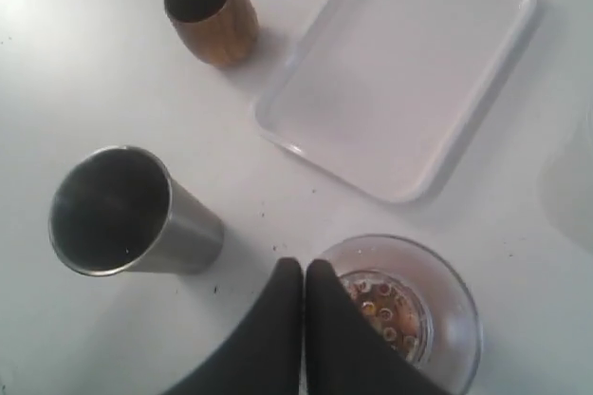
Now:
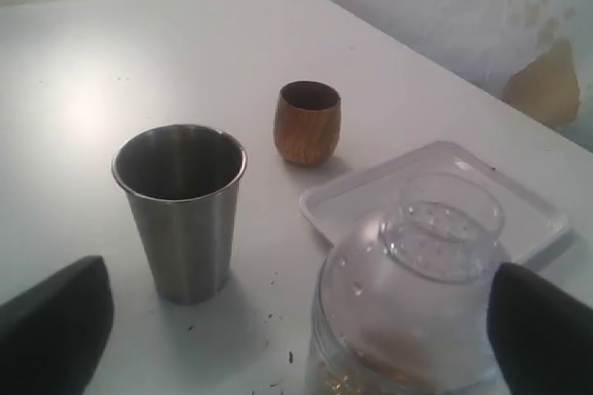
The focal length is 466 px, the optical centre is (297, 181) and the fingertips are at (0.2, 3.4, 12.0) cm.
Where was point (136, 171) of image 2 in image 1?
[87, 242]
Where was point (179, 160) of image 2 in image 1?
[109, 197]
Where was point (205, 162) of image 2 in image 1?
[134, 179]
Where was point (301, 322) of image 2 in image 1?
[305, 239]
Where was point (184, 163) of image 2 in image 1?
[116, 194]
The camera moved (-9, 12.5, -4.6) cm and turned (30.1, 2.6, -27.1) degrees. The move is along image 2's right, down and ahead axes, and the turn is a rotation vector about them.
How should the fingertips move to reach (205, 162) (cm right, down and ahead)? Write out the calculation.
In image 1: (134, 179)
Lens distortion: small
With the camera's turn undone = (134, 179) rotated by (-30.1, -2.6, 27.1) degrees = (52, 344)
Shift in y = 344 - 162 = 182 px
Pixels from centre = 344 - 181 = 163 px
Depth = (focal length * move down - pixels from centre * move ahead) / shift = (466 * 12.5 - 163 * (-4.6)) / 182 = (5825 - (-749.8)) / 182 = 6574.8 / 182 = 36.1 cm
Right of the camera = (x - centre x) * depth / focal length = (205 - 297) * 36.1 / 466 = -7.1 cm
Down from the camera = (y - centre y) * depth / focal length = (162 - 181) * 36.1 / 466 = -1.5 cm
Offset = (right, down, depth) - fingertips = (-7.1, -1.5, 36.1) - (0.2, 3.4, 12.0) = (-7.3, -4.9, 24.1) cm
Between the fingers? no
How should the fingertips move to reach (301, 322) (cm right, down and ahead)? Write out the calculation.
In image 1: (305, 239)
Lens distortion: small
With the camera's turn undone = (305, 239) rotated by (-30.1, -2.6, 27.1) degrees = (182, 514)
Shift in y = 514 - 322 = 192 px
Pixels from centre = 514 - 181 = 333 px
Depth = (focal length * move down - pixels from centre * move ahead) / shift = (466 * 12.5 - 333 * (-4.6)) / 192 = (5825 - (-1531.8)) / 192 = 7356.8 / 192 = 38.3 cm
Right of the camera = (x - centre x) * depth / focal length = (301 - 297) * 38.3 / 466 = 0.3 cm
Down from the camera = (y - centre y) * depth / focal length = (322 - 181) * 38.3 / 466 = 11.6 cm
Offset = (right, down, depth) - fingertips = (0.3, 11.6, 38.3) - (0.2, 3.4, 12.0) = (0.1, 8.2, 26.3) cm
Between the fingers? no
